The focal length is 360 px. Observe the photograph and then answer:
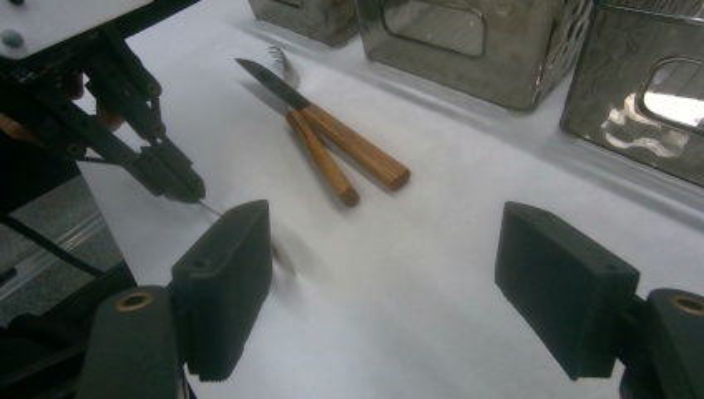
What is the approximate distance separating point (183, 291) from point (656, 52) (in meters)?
0.201

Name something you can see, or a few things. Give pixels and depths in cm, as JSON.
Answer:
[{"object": "wood-handled knife", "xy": [336, 132], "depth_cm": 24.1}]

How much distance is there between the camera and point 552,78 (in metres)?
0.226

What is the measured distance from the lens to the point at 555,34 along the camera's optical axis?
196 mm

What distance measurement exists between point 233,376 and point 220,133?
0.189m

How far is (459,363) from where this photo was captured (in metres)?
0.152

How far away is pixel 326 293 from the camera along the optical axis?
7.27 inches

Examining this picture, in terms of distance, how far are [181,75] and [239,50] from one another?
2.50 inches

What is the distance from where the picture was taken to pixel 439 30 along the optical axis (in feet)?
0.764

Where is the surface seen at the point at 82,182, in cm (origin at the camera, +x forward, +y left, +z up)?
(136.0, 102.3, 6.7)

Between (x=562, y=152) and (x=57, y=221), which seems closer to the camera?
(x=562, y=152)

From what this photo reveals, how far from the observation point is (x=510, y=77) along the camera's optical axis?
218 mm

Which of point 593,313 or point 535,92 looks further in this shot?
point 535,92

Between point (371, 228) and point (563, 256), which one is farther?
point (371, 228)

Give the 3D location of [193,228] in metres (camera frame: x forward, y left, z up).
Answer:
(0.231, 0.102, -0.019)

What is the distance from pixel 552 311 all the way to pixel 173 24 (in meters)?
0.519

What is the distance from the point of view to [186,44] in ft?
1.333

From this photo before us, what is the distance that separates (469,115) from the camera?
0.799ft
